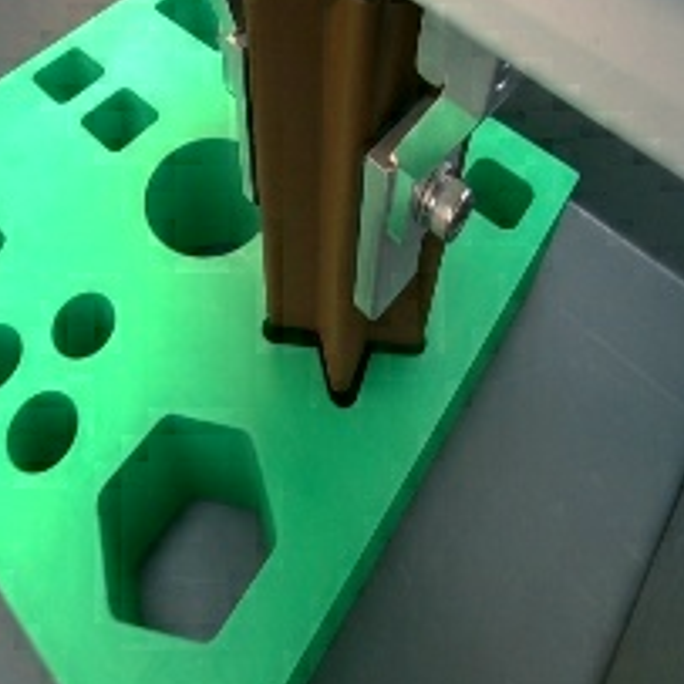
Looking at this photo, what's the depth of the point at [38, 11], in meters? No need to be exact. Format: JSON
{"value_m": 0.34}
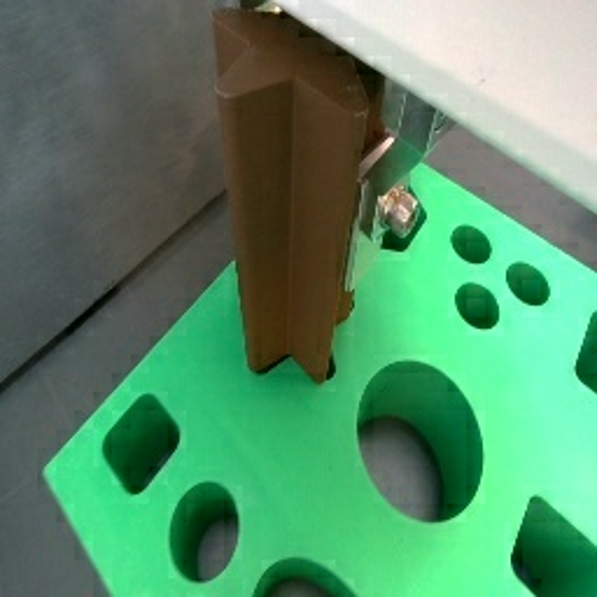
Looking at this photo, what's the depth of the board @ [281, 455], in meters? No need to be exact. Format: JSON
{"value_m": 0.15}
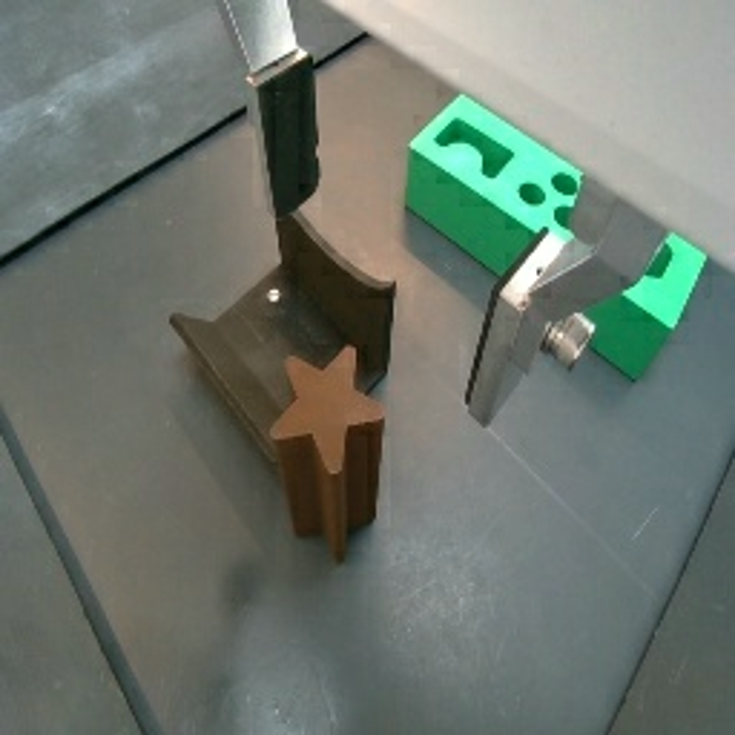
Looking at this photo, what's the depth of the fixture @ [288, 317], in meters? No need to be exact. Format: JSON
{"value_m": 0.36}
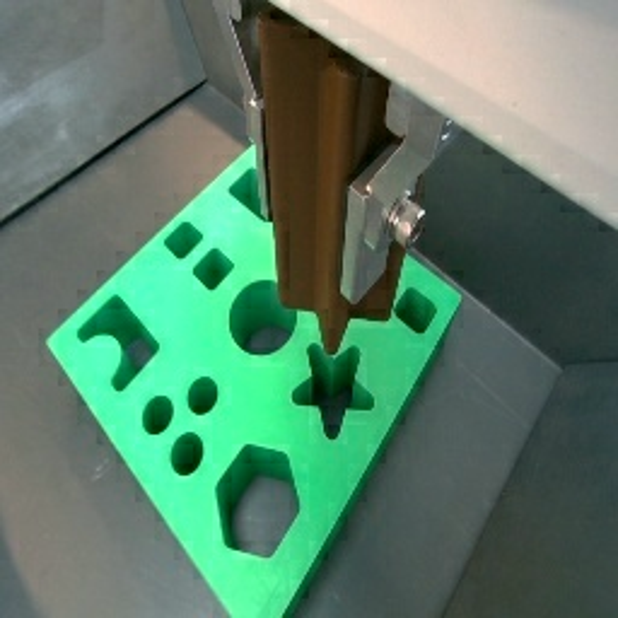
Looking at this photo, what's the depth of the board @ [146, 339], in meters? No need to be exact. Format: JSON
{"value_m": 0.31}
